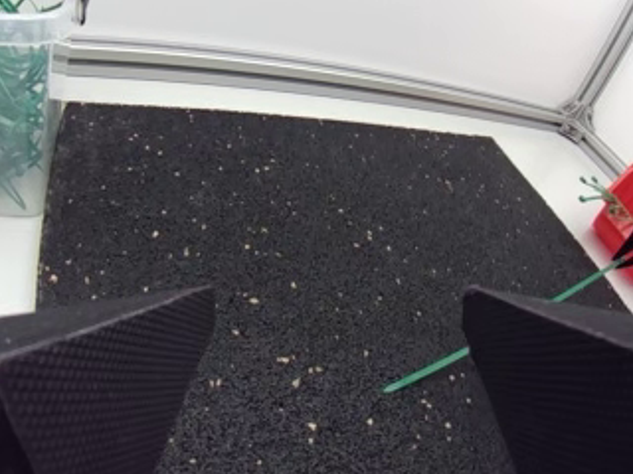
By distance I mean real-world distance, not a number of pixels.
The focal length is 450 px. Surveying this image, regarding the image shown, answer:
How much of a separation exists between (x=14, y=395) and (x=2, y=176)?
0.993 feet

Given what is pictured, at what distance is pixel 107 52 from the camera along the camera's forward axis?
45.8cm

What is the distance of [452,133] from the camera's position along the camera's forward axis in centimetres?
62.6

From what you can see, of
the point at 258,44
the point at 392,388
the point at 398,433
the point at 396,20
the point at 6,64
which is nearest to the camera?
the point at 6,64

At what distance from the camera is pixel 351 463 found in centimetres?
25.4

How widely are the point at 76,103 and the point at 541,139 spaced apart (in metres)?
0.796

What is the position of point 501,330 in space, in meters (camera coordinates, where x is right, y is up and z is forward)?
(0.038, -0.020, 0.086)

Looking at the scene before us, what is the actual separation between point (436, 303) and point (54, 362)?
35.3cm

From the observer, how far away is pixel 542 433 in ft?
0.229

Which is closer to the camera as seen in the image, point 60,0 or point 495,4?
point 60,0

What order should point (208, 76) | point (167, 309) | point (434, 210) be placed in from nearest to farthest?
point (167, 309) → point (434, 210) → point (208, 76)

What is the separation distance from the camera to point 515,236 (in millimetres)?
489

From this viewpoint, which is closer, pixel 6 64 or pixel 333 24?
pixel 6 64

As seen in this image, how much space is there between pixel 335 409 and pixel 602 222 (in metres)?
0.508

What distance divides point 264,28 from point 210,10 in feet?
0.259

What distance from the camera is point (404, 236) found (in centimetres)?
42.7

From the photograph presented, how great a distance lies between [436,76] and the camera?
0.705 metres

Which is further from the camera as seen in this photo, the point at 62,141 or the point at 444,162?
the point at 444,162

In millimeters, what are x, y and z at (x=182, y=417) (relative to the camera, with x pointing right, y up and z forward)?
(-79, -108, 242)

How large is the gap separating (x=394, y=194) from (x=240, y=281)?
0.699 ft

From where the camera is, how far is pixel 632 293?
50.8cm

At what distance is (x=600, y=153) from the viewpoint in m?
0.812

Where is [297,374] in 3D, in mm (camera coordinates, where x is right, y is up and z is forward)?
(-13, -92, 290)
